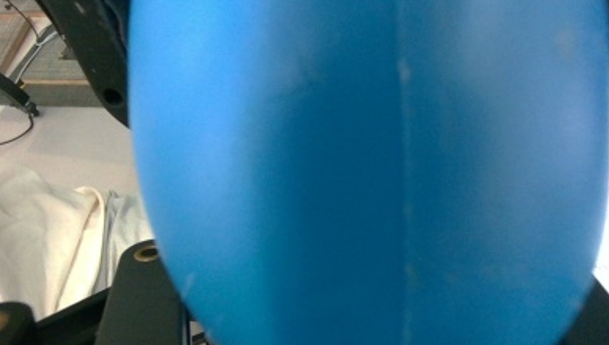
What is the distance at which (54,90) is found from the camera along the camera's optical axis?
1339 mm

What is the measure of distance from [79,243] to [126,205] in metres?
0.074

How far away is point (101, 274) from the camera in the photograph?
0.374 metres

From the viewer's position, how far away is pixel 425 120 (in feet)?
0.165

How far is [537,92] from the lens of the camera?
0.170 feet

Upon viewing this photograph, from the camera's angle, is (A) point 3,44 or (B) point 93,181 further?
(A) point 3,44

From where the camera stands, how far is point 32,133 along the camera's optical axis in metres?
1.239

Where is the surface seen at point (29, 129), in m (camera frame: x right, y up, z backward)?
(-1.038, 0.160, -1.245)

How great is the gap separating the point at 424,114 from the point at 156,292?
6.3cm

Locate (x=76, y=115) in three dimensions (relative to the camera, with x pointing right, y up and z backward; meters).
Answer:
(-0.868, 0.216, -1.265)

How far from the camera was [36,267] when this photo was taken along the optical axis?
34.4 cm

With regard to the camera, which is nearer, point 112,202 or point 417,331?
point 417,331

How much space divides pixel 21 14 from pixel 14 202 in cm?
184.4

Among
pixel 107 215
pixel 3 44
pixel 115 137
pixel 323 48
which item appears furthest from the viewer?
pixel 3 44

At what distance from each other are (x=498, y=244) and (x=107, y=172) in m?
1.275

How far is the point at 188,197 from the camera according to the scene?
0.197 feet

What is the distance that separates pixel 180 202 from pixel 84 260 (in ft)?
1.263

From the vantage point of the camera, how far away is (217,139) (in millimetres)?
54

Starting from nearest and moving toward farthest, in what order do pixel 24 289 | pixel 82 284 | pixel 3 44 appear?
pixel 24 289 → pixel 82 284 → pixel 3 44

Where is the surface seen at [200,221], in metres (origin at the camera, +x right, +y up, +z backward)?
(-0.018, -0.009, -0.060)

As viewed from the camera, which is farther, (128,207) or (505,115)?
(128,207)

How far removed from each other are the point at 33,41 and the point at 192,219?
6.533 feet

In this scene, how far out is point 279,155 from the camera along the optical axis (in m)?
0.052
